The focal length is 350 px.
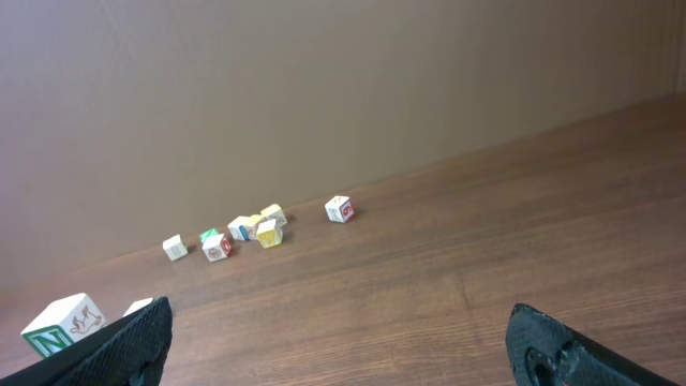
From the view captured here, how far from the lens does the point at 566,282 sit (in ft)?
1.019

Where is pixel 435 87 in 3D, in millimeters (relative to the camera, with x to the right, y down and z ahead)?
(159, -174, 575)

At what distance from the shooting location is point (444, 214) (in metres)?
0.469

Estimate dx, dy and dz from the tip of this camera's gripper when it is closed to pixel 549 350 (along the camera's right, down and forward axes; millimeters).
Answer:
(46, 0, -19)

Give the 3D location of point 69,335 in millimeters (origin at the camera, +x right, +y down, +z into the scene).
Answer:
(-189, 100, 240)

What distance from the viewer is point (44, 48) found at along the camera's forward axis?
54.9 cm

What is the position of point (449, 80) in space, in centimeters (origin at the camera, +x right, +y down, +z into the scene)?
(18.1, -18.3, 57.0)

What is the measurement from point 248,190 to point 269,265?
20.8 centimetres

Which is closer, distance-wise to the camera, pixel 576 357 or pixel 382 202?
pixel 576 357

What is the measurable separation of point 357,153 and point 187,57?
321 millimetres

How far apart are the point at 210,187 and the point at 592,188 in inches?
23.55

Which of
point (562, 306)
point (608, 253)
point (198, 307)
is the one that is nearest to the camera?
point (562, 306)

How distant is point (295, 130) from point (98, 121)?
0.344 meters

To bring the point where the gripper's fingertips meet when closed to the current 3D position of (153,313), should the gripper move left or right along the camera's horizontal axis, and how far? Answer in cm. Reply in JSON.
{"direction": "left", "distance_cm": 4.6}

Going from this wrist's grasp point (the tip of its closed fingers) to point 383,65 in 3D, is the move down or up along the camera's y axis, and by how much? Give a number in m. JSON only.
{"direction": "up", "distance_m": 0.239}

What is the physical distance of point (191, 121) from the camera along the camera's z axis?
60.0 cm

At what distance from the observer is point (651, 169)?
416 mm

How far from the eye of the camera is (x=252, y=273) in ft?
1.603

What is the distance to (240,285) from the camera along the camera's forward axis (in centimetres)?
47.0

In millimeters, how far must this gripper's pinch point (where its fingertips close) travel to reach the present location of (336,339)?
265

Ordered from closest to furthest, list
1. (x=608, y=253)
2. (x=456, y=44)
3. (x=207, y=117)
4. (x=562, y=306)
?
(x=562, y=306) → (x=608, y=253) → (x=456, y=44) → (x=207, y=117)

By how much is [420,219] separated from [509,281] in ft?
0.533

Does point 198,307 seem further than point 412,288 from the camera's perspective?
Yes

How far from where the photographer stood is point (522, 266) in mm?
344

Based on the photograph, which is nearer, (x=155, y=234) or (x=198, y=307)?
(x=198, y=307)

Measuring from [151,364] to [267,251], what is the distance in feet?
1.485

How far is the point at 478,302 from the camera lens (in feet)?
1.056
